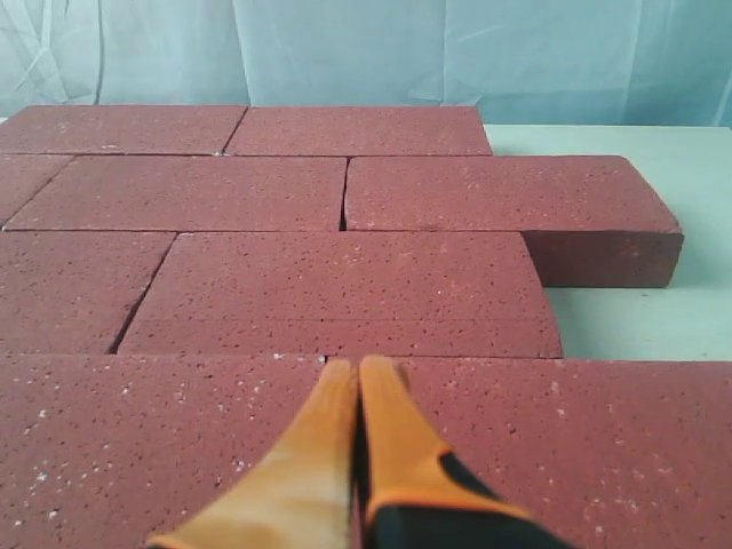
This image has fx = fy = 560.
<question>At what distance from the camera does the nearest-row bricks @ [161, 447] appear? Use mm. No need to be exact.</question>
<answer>250</answer>
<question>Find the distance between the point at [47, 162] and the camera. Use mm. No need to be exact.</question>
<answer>486</answer>
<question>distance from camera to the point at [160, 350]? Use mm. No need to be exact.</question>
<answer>300</answer>
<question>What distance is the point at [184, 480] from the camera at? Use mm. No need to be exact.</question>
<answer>237</answer>
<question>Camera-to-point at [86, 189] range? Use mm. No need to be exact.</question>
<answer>447</answer>
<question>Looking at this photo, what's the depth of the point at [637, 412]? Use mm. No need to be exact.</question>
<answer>264</answer>
